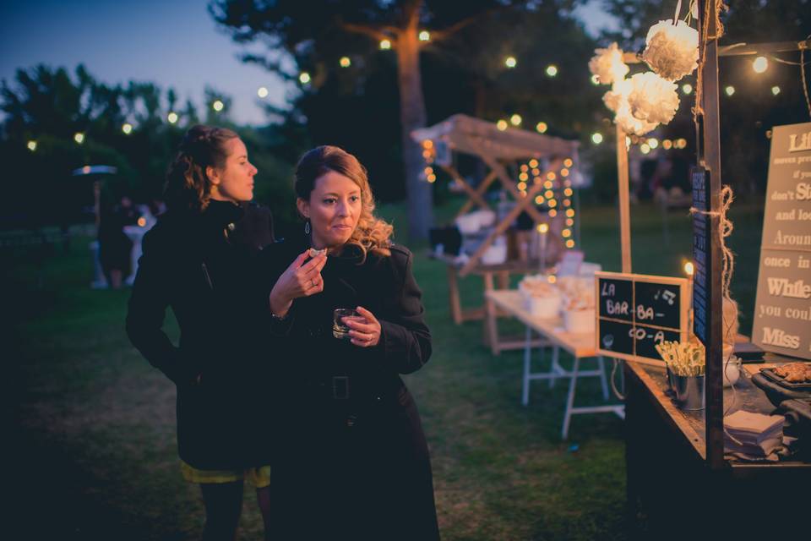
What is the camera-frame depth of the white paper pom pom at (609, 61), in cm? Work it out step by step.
Opposite edges: (599, 48), (613, 84)
Actual size across the line of sight ≈ 17.5 cm
Size in the image = √((613 - 599)² + (84 - 48)²) = 39 px
Focal length ≈ 640 px
Distance = focal length × actual size / size in the image = 640 × 17.5 / 39 = 287.2 cm
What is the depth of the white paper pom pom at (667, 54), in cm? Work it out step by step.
Opposite edges: (670, 19), (670, 81)
Actual size across the line of sight ≈ 20.3 cm
Size in the image = 81 - 19 = 62 px
Distance = focal length × actual size / size in the image = 640 × 20.3 / 62 = 209.5 cm
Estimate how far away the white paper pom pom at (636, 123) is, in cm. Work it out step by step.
Opposite edges: (617, 108), (654, 130)
Actual size across the line of sight ≈ 17.5 cm
Size in the image = √((654 - 617)² + (130 - 108)²) = 43 px
Distance = focal length × actual size / size in the image = 640 × 17.5 / 43 = 260.5 cm
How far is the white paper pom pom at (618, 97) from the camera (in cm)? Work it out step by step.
Opposite edges: (629, 79), (606, 107)
Actual size across the line of sight ≈ 15.8 cm
Size in the image = √((629 - 606)² + (107 - 79)²) = 36 px
Distance = focal length × actual size / size in the image = 640 × 15.8 / 36 = 280.9 cm
